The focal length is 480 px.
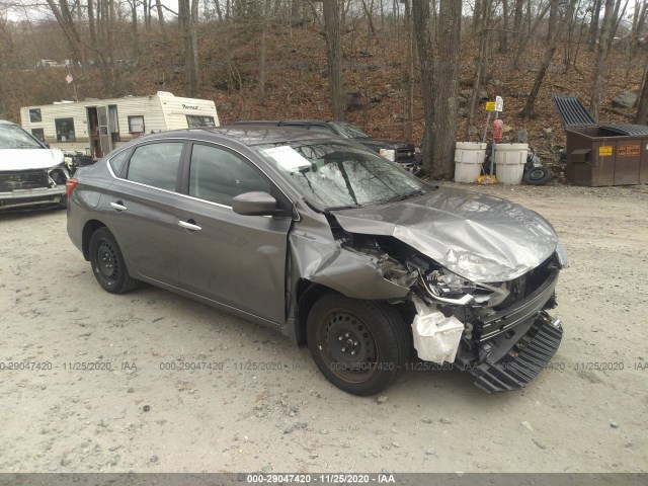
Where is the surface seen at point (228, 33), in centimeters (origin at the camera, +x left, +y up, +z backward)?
(485, 1059, -2447)

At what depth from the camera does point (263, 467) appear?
262 centimetres

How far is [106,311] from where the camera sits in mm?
4652

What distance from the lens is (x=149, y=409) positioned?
3123 millimetres

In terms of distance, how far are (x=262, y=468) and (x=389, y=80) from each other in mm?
21721

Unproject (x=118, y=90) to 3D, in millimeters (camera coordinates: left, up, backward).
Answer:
(10018, 7446, -23609)

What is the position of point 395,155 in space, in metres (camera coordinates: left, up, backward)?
(-1.88, 2.30, -12.71)

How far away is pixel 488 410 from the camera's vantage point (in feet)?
10.1

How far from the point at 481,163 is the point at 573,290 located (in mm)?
8069

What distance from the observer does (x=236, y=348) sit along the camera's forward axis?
3.89 m

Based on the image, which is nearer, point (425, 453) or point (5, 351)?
point (425, 453)

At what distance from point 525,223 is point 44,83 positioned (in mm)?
32552

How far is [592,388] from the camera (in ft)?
10.8

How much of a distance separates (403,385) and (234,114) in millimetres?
21264

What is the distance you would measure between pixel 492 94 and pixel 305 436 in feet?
63.3

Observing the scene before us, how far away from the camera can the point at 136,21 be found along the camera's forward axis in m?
27.2

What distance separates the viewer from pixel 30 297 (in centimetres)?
505

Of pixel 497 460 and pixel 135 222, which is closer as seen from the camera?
pixel 497 460

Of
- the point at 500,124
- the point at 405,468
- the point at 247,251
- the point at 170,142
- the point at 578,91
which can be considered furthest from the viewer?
the point at 578,91

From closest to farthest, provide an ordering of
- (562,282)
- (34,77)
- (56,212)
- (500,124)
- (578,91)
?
(562,282) < (56,212) < (500,124) < (578,91) < (34,77)

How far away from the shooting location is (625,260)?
19.2ft

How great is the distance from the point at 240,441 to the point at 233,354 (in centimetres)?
105

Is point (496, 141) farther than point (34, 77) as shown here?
No
